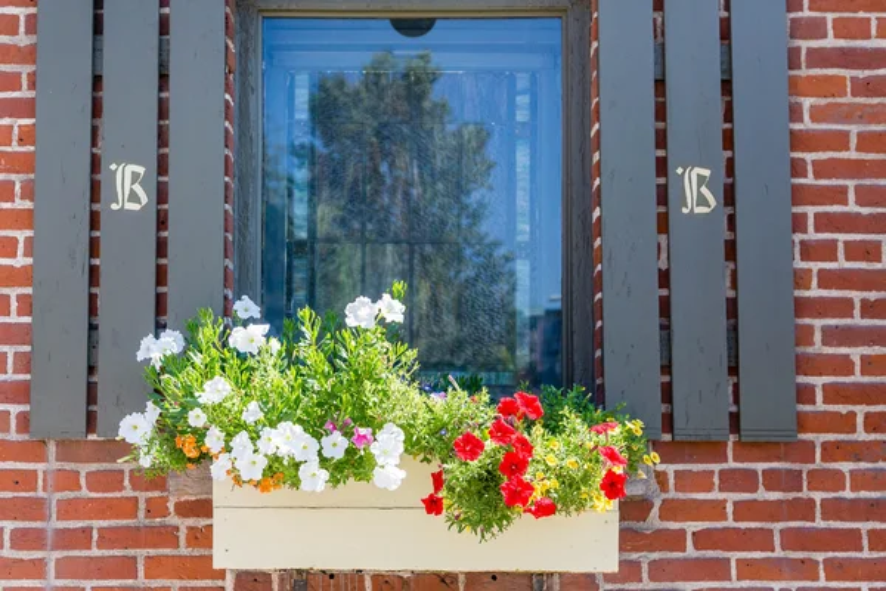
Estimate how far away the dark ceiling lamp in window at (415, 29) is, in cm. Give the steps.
Opposite edges: (389, 22), (436, 22)
True size ≈ 14.4 cm
Size in pixels = 436 - 389 = 47 px
Focal length ≈ 1040 px
Depth = focal length · true size / size in pixels = 1040 · 14.4 / 47 = 318.6 cm
